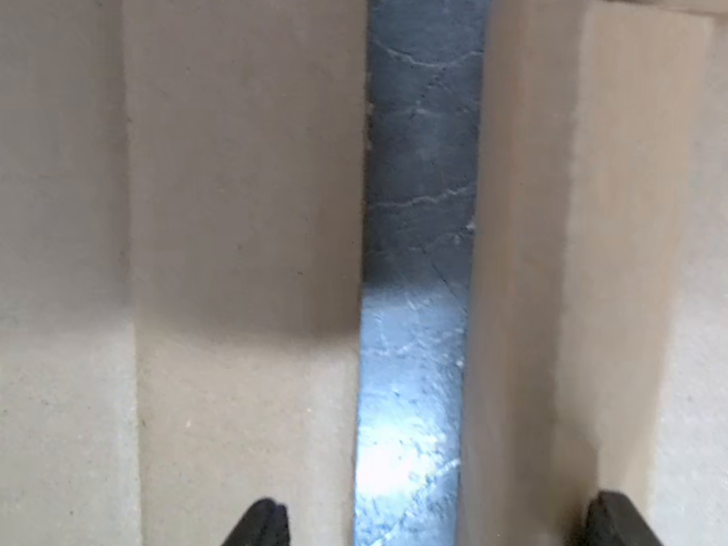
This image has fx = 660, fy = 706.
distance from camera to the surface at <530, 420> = 0.095 m.
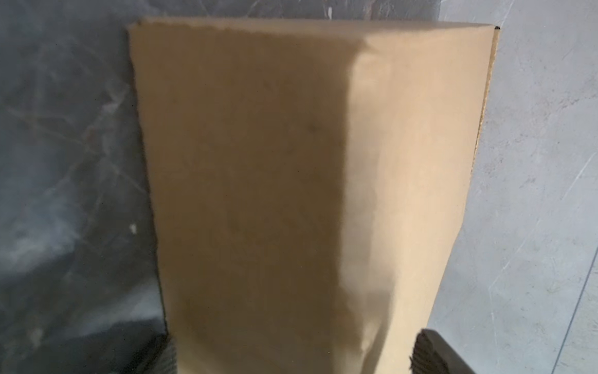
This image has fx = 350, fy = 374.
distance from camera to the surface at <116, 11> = 0.065 m.
